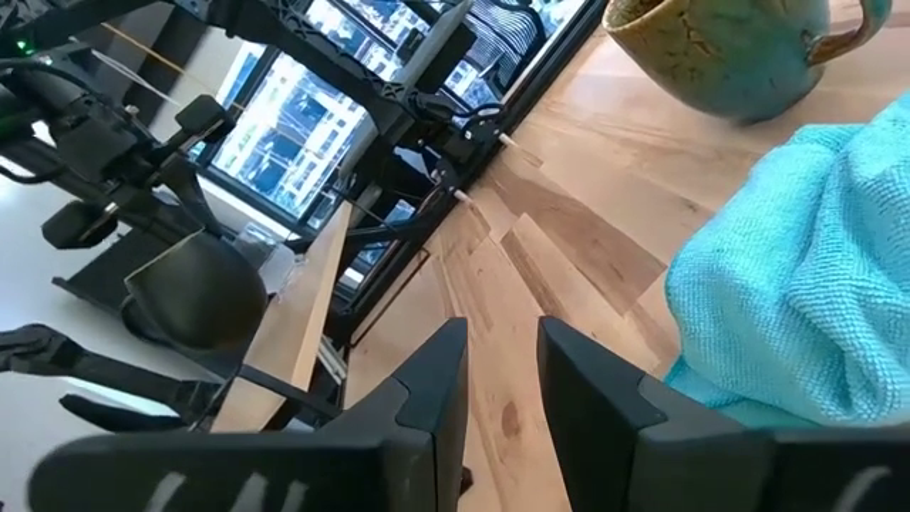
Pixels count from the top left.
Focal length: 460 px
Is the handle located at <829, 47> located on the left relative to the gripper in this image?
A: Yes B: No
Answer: B: No
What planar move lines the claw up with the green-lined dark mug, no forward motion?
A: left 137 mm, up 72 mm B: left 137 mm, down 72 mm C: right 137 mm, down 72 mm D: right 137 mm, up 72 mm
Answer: D: right 137 mm, up 72 mm
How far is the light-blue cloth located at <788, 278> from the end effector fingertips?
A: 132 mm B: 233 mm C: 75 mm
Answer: A: 132 mm
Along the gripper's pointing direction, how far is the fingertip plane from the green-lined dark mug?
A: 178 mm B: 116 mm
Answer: A: 178 mm
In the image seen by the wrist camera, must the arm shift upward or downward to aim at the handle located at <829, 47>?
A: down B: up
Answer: B: up
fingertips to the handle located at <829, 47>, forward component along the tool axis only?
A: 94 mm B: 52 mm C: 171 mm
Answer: C: 171 mm
